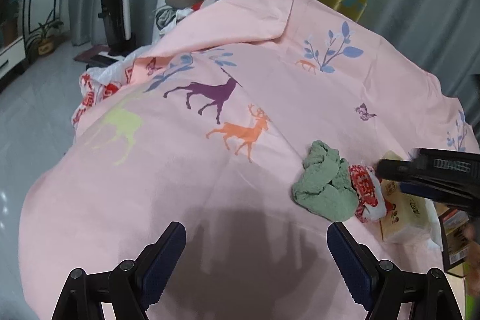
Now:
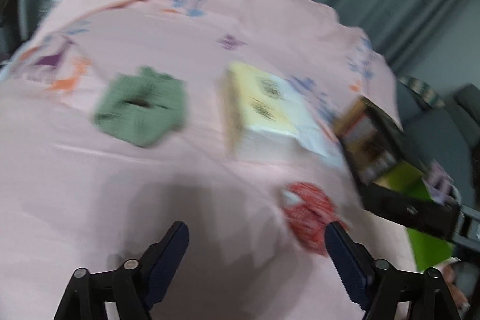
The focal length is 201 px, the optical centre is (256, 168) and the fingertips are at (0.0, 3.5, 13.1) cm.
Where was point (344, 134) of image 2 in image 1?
[443, 217]
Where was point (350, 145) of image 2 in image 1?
[446, 228]
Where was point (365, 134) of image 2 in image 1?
[459, 221]
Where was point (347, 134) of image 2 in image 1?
[446, 218]
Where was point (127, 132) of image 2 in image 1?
[322, 209]
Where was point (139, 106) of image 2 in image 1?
[333, 186]
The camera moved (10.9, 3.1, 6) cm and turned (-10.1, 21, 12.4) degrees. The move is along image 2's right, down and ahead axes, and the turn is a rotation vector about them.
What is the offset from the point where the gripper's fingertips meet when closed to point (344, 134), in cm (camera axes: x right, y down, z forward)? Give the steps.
In image 1: (443, 217)
Lens distortion: too large to triangulate
Estimated depth ≈ 32.7 cm
Right of the camera ≈ 15.4 cm
Down from the camera ≈ -6.1 cm
Offset = (right, down, depth) − fingertips = (15.4, -6.1, 32.7) − (0.0, 3.5, 13.1) = (15.4, -9.6, 19.6) cm
Is that point where the fingertips would close? no
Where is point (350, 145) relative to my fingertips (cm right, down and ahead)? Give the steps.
In image 1: (446, 228)
Lens distortion: too large to triangulate
Estimated depth ≈ 31.0 cm
Right of the camera ≈ 15.7 cm
Down from the camera ≈ -4.0 cm
Offset = (right, down, depth) − fingertips = (15.7, -4.0, 31.0) − (0.0, 3.5, 13.1) = (15.7, -7.5, 17.9) cm
Is that point where the fingertips would close? no
